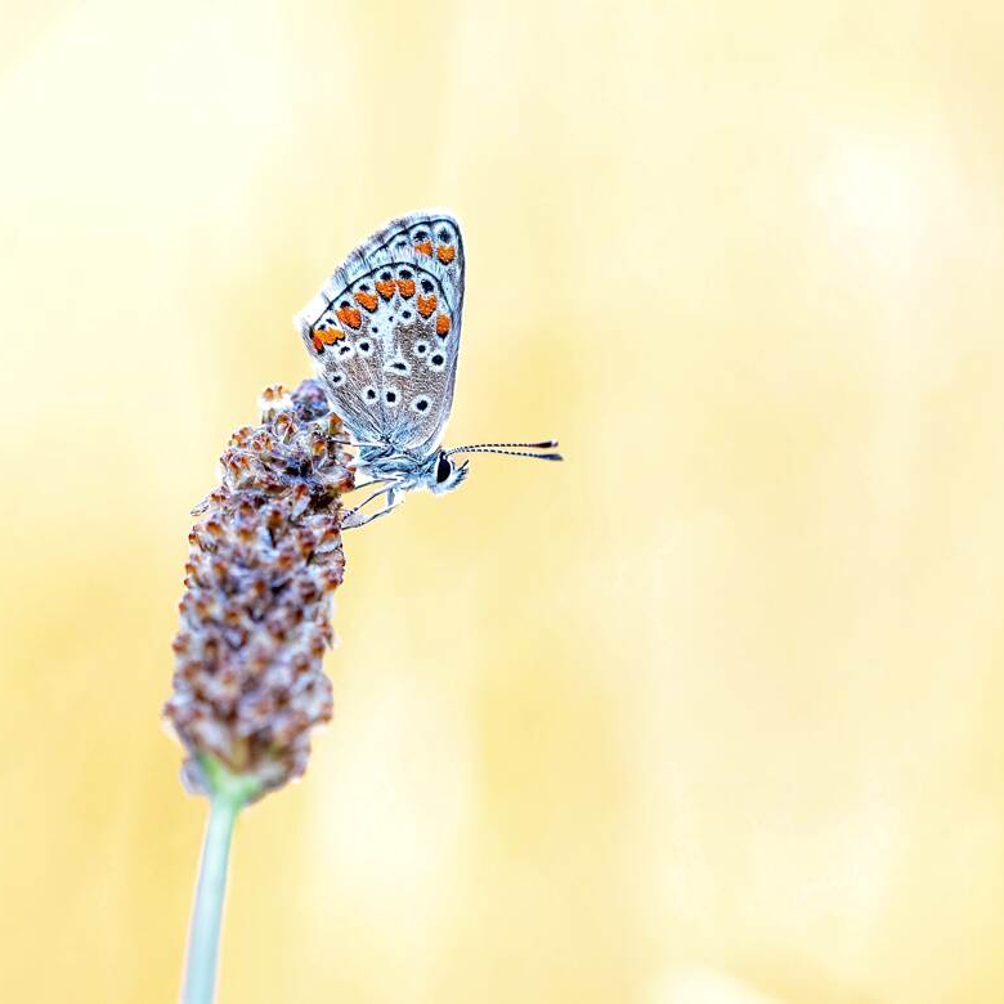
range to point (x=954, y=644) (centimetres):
13
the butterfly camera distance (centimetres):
11
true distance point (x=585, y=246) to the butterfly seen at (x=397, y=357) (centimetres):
3
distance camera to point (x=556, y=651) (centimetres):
13
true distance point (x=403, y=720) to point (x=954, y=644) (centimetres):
4
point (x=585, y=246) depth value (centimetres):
14
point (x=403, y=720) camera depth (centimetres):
13
